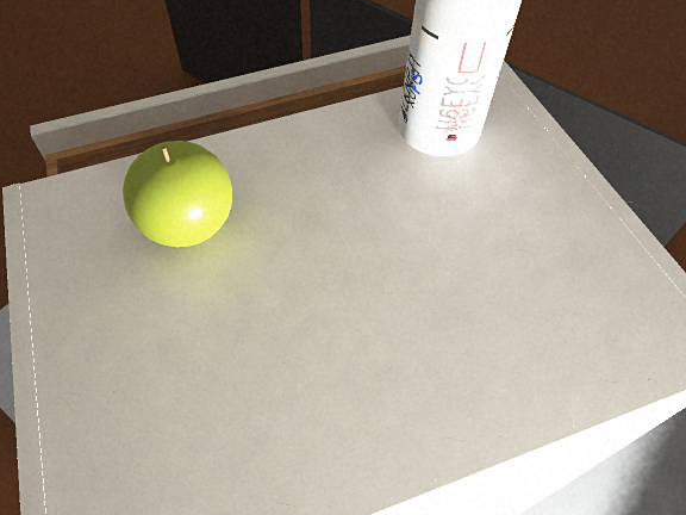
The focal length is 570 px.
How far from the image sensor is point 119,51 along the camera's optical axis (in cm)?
243.7

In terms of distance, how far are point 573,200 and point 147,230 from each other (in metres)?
0.28

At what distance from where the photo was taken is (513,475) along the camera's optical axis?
1.168ft

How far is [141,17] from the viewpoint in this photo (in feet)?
8.46

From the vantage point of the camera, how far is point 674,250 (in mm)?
1924

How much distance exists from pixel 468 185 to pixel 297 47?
159.8 cm

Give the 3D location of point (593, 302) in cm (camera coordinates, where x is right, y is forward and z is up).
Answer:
(14.9, 34.9, -2.6)

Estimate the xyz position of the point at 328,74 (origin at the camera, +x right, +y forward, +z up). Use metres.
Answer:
(-0.013, 0.497, 0.160)

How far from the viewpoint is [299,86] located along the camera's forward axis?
49.5 centimetres

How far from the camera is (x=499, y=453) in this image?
0.30m

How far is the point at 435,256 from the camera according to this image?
363mm

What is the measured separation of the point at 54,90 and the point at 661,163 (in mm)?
2343

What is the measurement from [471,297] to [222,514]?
183 mm

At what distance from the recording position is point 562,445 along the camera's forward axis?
323 mm

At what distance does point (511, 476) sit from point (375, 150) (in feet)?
0.76

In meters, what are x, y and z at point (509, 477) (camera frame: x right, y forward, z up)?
(0.101, 0.357, -0.134)

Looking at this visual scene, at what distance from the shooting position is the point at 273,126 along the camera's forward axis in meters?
0.42

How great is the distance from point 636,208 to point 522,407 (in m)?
0.46
